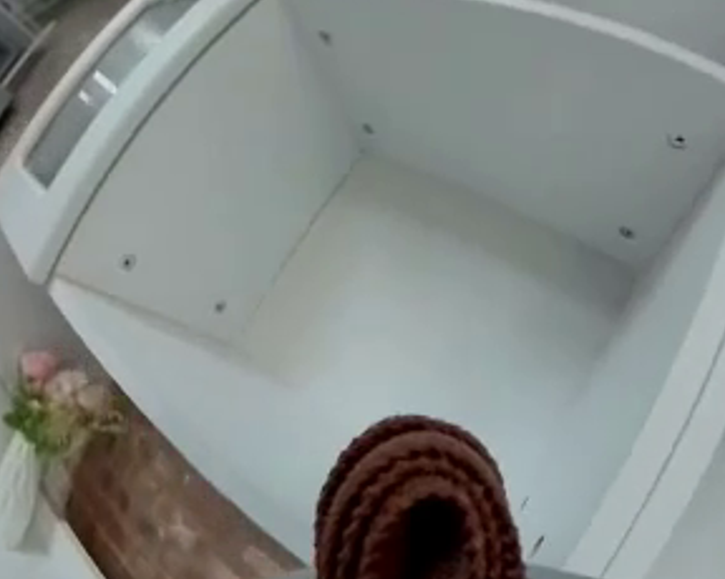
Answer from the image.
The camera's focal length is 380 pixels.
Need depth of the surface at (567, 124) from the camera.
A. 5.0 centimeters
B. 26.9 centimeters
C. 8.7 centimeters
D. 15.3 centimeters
B.
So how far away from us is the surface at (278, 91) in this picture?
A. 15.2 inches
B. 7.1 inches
A.
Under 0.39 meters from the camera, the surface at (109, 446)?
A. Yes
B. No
B.
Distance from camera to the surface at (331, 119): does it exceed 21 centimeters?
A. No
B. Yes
B.
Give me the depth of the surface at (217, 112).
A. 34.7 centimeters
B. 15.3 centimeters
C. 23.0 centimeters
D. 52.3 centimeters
A.
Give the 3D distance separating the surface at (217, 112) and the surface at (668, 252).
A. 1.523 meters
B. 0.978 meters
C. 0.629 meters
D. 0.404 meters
D.
